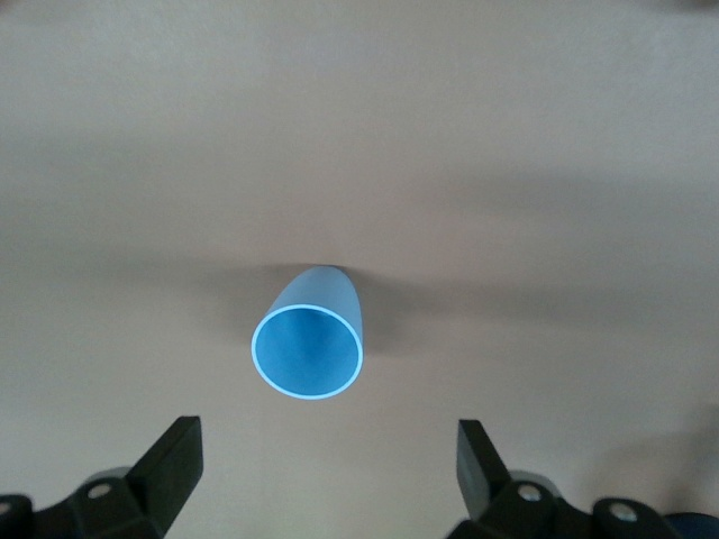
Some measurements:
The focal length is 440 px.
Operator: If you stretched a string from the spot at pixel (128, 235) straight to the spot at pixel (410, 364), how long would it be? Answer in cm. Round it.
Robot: 29
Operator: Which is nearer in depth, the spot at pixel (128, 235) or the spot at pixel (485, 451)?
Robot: spot at pixel (485, 451)
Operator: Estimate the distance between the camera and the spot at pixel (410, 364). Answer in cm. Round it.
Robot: 43
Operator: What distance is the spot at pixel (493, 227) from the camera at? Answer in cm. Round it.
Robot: 37
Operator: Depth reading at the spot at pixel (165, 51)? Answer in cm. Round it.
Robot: 33
